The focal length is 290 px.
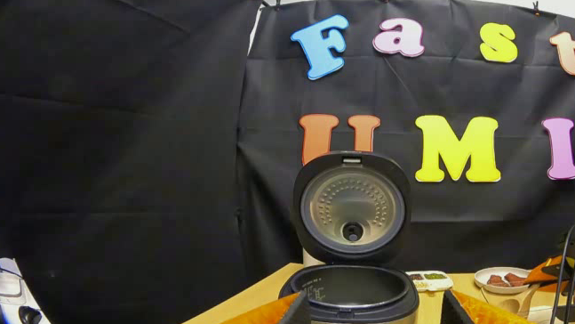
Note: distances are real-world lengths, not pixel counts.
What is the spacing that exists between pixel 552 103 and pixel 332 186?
3.854 feet

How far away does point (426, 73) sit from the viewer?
3.620 ft

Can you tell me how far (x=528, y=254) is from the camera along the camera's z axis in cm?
78.6

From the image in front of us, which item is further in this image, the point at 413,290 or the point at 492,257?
the point at 492,257

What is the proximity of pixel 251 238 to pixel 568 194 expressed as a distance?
143.5 cm

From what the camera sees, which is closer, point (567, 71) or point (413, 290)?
point (413, 290)

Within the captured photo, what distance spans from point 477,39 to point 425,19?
11.48 inches

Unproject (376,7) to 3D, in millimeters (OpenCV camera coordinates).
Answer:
(389, -933, 1248)

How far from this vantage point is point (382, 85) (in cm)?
117.3

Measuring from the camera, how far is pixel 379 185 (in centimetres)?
51.6

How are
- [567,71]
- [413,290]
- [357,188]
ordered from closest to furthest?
[413,290], [357,188], [567,71]

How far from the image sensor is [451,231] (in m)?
0.931

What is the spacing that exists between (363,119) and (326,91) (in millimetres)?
234

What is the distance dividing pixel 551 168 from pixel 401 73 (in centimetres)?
83.8

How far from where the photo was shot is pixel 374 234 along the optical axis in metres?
0.538

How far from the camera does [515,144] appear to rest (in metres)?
0.899

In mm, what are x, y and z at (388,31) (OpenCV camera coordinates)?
(443, -739, 1203)

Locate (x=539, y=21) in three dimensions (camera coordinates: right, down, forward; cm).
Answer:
(124.8, -92.9, 89.8)

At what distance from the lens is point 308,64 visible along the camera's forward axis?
1.315 m

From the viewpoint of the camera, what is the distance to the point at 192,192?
3.542 ft

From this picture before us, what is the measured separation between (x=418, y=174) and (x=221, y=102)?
90.5 centimetres

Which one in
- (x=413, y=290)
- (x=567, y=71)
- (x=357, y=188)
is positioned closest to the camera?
(x=413, y=290)
